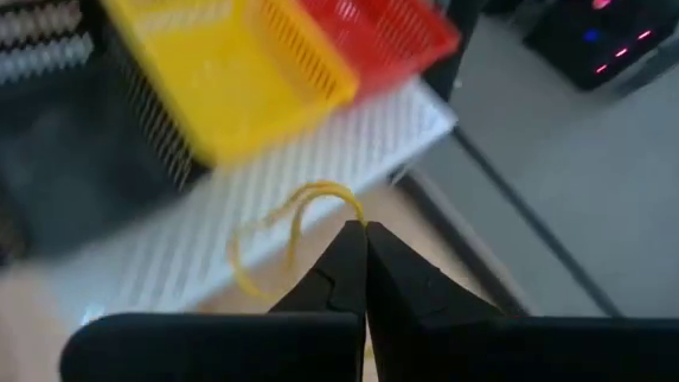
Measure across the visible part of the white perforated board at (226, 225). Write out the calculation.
Real size ≈ 32.3 cm
Endpoints: (63, 318), (443, 103)
Apparent size = √((443 - 63)² + (318 - 103)²) = 437 px
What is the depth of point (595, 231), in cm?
164.3
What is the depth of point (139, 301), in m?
0.215
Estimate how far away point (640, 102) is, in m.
2.215
